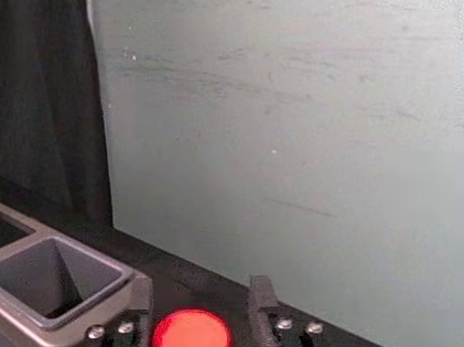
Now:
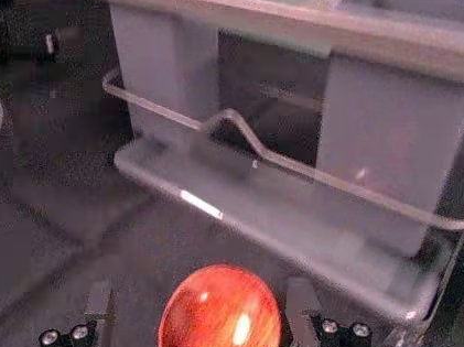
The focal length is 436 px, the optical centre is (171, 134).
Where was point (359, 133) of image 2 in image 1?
out of view
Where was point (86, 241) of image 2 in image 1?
out of view
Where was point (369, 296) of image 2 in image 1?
out of view
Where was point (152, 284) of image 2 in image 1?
out of view
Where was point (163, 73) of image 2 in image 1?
out of view
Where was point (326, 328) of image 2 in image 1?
on the gripper
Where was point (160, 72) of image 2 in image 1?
out of view
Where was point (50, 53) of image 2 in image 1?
out of view
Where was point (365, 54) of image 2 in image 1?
out of view
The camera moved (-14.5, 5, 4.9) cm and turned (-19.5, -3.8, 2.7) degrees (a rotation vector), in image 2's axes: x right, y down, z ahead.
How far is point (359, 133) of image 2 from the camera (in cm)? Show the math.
Same point in image 1: out of view, so can't triangulate
Depth ≈ 20.3 cm
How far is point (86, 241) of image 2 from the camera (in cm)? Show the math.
Same point in image 1: out of view, so can't triangulate
Depth ≈ 30.7 cm
